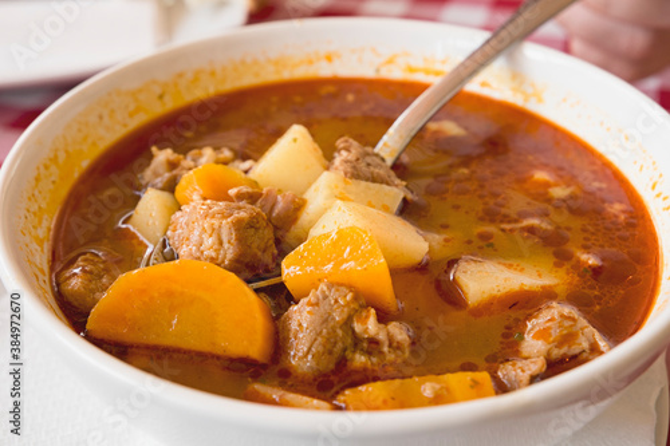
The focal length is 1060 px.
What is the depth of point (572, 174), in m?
0.322
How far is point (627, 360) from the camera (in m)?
0.226
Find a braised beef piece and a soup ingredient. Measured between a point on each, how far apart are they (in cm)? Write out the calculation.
Braised beef piece: pixel (338, 332), depth ≈ 25.3 cm
Soup ingredient: pixel (185, 312), depth ≈ 25.3 cm
Gap in the image plane ≈ 3.7 cm
Depth gap = 25.3 − 25.3 = 0.0 cm
Total distance = √(gap in the image plane² + depth gap²) = √(3.7² + 0.0²) = 3.7 cm
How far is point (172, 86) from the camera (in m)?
0.357
